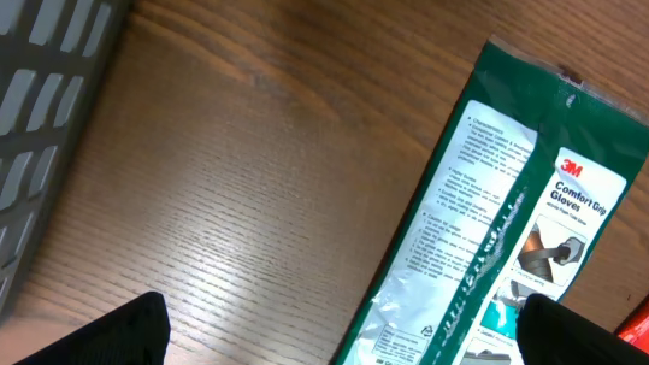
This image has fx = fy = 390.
- Please compare the spot at pixel (261,158) and the spot at pixel (131,346) and say which is nearer to the camera.
- The spot at pixel (131,346)
- what depth is the spot at pixel (568,209) at
Use millimetres.
- About 254mm
- If you measured straight from the spot at pixel (261,158) to the spot at pixel (131,346) with a ruler, what would you get? Use millimetres.
- About 172mm
- Guess how far the spot at pixel (507,311) is from the lens. Use millimetres.
- About 262mm
- does the spot at pixel (175,266) exceed 100mm in distance from the camera
- Yes
- depth from camera for the spot at pixel (352,82)
Use millimetres.
- About 245mm
